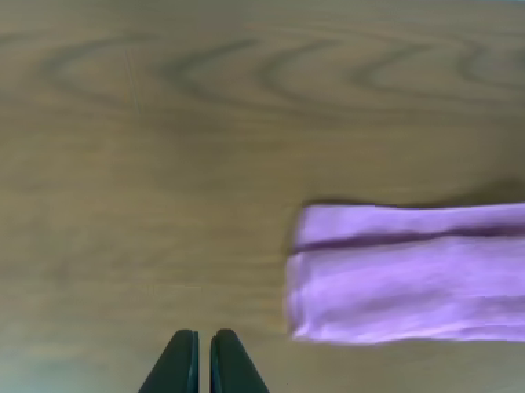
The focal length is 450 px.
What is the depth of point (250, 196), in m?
0.416
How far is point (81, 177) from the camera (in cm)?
38.5
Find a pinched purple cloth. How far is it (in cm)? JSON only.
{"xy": [466, 273], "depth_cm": 43.2}
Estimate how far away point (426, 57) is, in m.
0.496
